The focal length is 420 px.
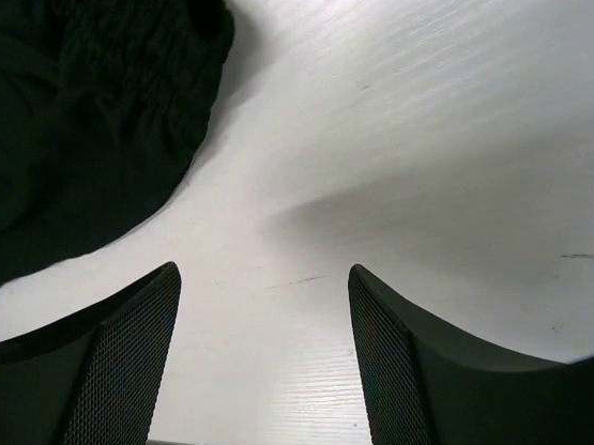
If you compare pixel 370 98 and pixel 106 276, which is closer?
pixel 370 98

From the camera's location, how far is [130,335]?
3.91 inches

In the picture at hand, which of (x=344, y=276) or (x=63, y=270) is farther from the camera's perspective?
(x=63, y=270)

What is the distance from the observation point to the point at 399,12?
5.24 inches

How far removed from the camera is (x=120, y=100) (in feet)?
0.545

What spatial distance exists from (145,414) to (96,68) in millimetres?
128

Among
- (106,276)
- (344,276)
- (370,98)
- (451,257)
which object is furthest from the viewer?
(106,276)

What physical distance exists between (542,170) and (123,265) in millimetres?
234

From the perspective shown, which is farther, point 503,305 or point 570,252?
point 503,305

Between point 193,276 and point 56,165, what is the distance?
9.8cm

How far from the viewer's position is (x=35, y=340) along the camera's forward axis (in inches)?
3.06

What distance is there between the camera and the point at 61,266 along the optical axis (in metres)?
0.294

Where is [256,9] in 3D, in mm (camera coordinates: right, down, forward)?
(-15, -76, 148)

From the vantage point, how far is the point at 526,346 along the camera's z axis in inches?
7.25

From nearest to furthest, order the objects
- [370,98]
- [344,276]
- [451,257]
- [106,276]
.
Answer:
[370,98] < [451,257] < [344,276] < [106,276]

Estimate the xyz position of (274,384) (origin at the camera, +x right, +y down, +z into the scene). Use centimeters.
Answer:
(-1.5, 10.7, 27.5)

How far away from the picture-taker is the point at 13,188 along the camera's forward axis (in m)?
0.251

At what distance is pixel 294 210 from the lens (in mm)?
191

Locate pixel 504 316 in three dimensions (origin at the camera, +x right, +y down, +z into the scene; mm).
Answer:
(88, 40, 180)

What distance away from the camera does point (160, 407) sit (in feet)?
1.197

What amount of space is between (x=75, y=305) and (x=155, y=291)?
0.242 m

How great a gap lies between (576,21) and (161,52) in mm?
133

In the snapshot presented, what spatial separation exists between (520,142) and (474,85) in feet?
0.082
